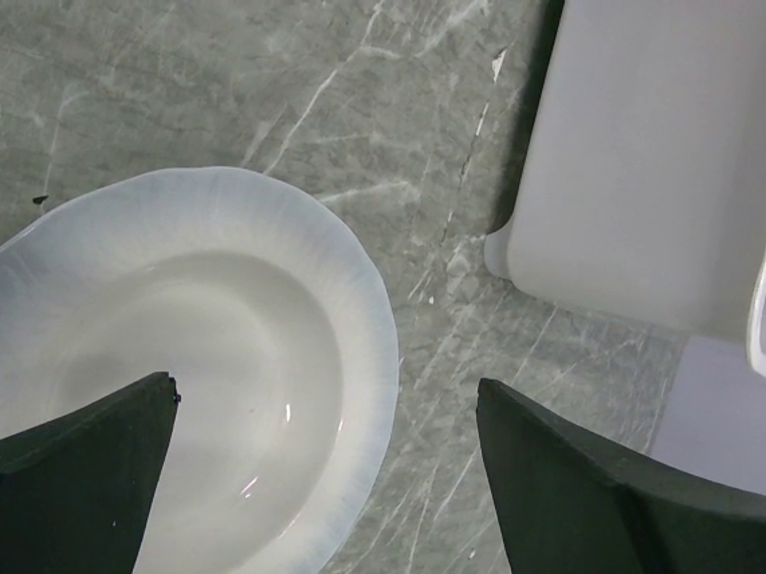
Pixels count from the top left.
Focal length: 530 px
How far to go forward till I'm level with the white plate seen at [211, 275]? Estimated 8.1 cm.
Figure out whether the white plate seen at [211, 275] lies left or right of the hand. Pretty sure it's left.
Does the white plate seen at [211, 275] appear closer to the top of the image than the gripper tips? Yes.
